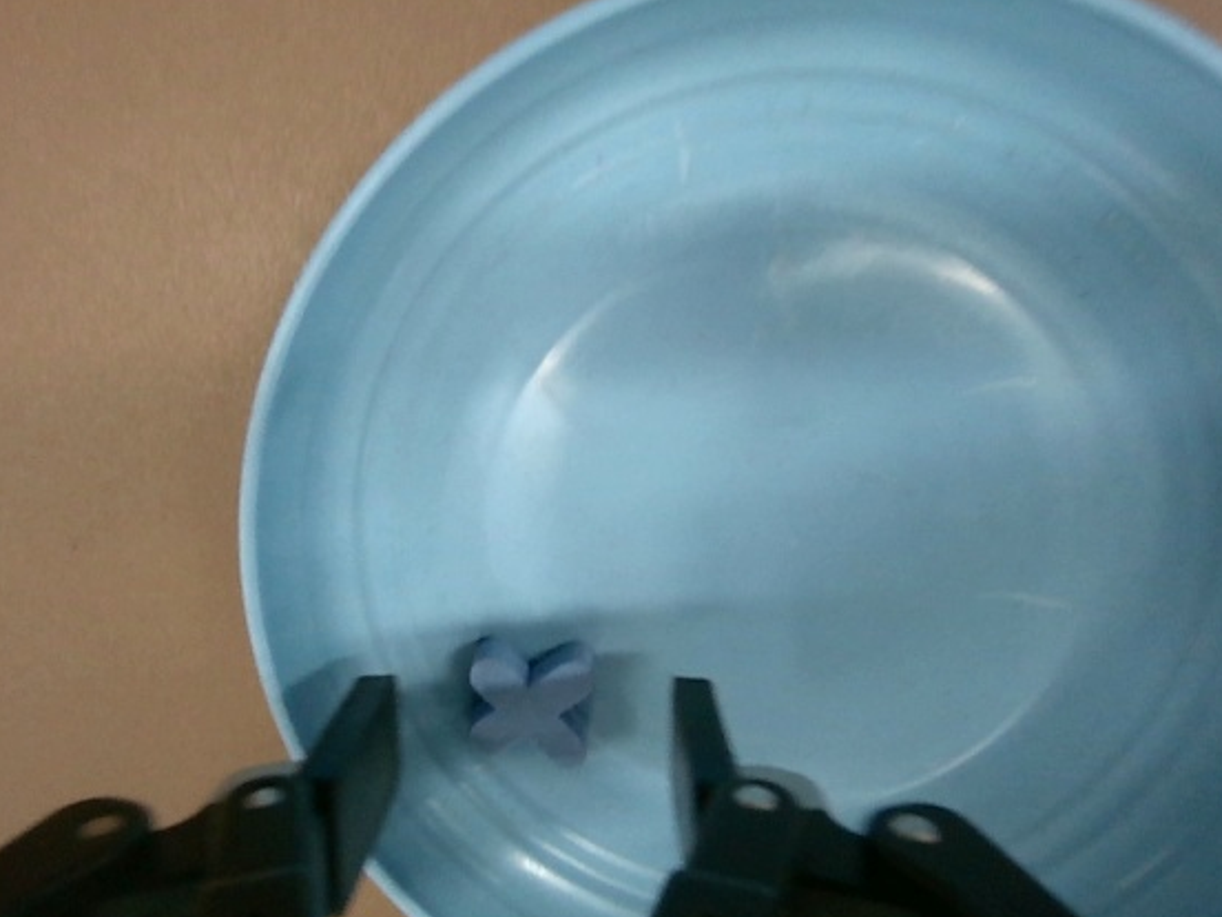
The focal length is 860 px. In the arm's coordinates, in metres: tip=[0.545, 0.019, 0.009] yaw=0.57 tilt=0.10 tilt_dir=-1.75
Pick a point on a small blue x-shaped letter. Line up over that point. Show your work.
Small blue x-shaped letter: at (525, 701)
Where the gripper would land: (534, 738)
Offset right in the image ≈ -0.001 m
Offset up in the image ≈ 0.008 m
Image right, in the arm's axes = (cos(yaw), sin(yaw)) = (cos(0.57), sin(0.57)) = (0.842, 0.540)
Image up, in the arm's axes = (-sin(yaw), cos(yaw)) = (-0.540, 0.842)
Move = offset right × image right + offset up × image up = -0.001 × (0.842, 0.540) + 0.008 × (-0.540, 0.842) = (-0.005, 0.006) m
Goal = tip + move = (0.545, 0.019) + (-0.005, 0.006) = (0.540, 0.025) m
Distance to move = √((-0.005)² + 0.006²) = 0.008 m
Lined up to begin with (within 0.02 m)? 0.008 < 0.02, so yes
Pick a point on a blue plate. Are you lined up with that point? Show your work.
Blue plate: at (802, 339)
Where the gripper would land: (534, 738)
Offset right in the image ≈ 0.052 m
Offset up in the image ≈ 0.077 m
Image right, in the arm's axes = (cos(yaw), sin(yaw)) = (cos(0.57), sin(0.57)) = (0.842, 0.540)
Image up, in the arm's axes = (-sin(yaw), cos(yaw)) = (-0.540, 0.842)
Move = offset right × image right + offset up × image up = 0.052 × (0.842, 0.540) + 0.077 × (-0.540, 0.842) = (0.002, 0.093) m
Goal = tip + move = (0.545, 0.019) + (0.002, 0.093) = (0.547, 0.112) m
Distance to move = √(0.002² + 0.093²) = 0.093 m
Lined up (within 0.02 m)? 0.093 ≥ 0.02, so no
